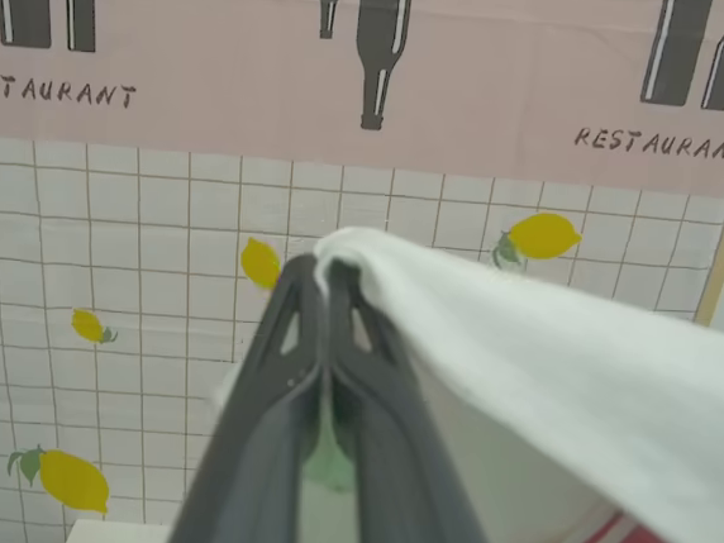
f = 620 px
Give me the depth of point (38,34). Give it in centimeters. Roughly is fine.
51 cm
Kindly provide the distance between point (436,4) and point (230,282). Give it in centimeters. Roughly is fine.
34 cm
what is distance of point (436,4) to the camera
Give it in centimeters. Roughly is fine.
55 cm
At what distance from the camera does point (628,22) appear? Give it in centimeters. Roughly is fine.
58 cm
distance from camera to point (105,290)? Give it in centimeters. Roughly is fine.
62 cm
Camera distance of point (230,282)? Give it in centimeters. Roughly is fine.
64 cm
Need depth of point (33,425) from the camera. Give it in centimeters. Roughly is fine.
69 cm
